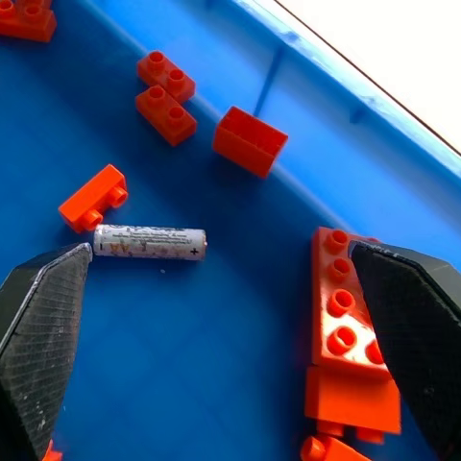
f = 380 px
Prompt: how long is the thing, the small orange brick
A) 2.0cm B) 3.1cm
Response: B

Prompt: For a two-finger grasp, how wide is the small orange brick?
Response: 1.4cm

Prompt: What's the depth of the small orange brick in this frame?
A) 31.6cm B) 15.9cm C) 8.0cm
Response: B

